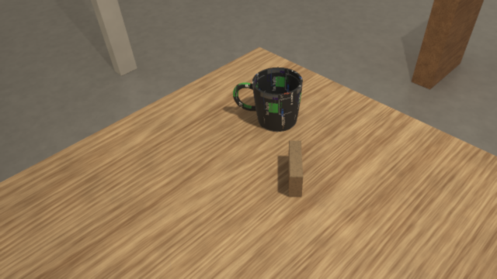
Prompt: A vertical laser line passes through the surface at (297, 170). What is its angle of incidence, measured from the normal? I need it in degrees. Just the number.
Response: 1

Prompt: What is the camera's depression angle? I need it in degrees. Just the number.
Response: 42

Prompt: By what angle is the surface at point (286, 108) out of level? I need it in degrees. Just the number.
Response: 86

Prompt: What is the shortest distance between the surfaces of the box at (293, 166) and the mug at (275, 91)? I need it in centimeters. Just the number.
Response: 6.9

